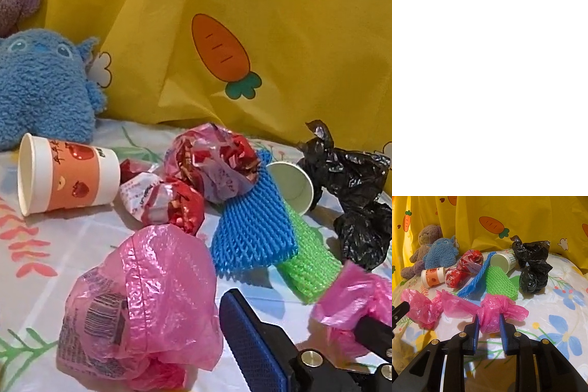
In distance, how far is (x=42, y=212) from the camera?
0.254 metres

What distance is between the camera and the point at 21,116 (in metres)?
0.334

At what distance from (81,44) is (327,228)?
0.442 m

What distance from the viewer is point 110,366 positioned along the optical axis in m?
0.123

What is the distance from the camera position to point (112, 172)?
0.874 ft

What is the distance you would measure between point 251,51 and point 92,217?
1.350ft

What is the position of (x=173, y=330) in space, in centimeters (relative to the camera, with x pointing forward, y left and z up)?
(12.1, 0.7, -5.6)

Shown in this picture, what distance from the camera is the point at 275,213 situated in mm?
270

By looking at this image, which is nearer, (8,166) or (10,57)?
(8,166)

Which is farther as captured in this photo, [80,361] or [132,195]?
[132,195]

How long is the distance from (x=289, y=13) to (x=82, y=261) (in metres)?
0.494

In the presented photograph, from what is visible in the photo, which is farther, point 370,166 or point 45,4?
point 45,4

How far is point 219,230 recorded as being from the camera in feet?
0.971

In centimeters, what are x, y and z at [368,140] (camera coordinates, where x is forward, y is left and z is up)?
(49.7, -31.9, 10.1)

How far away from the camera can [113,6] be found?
1.388 feet

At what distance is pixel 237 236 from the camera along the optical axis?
269 mm

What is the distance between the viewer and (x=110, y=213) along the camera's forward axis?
0.932 feet

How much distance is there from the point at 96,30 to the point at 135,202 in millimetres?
337

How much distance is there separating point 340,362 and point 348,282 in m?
0.090

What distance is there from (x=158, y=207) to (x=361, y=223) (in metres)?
0.212

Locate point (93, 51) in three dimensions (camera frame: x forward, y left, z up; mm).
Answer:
(439, 148, 232)

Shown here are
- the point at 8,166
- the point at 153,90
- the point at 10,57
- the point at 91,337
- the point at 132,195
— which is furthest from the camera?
the point at 153,90

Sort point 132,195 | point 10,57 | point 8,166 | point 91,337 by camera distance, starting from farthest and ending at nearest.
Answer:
point 10,57 → point 8,166 → point 132,195 → point 91,337
